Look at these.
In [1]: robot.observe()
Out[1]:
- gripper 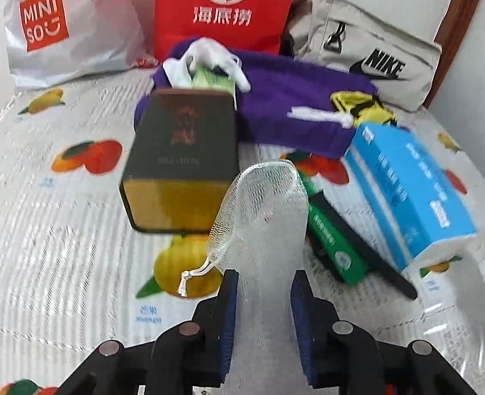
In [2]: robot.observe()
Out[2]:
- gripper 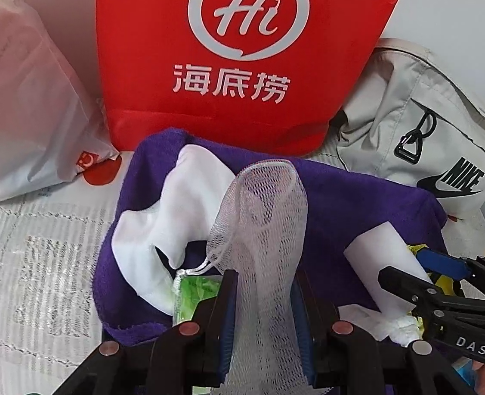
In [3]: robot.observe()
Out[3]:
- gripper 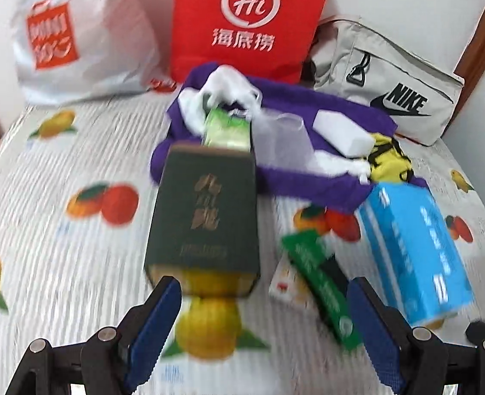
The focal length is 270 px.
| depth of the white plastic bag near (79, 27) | 234 mm |
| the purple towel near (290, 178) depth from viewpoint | 271 mm |
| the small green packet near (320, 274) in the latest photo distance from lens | 229 mm |
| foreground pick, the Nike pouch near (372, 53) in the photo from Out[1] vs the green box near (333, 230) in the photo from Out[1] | The green box |
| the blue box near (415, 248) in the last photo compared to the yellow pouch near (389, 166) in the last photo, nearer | The blue box |
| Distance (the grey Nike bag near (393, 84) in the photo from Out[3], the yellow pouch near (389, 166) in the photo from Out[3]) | 192 mm |
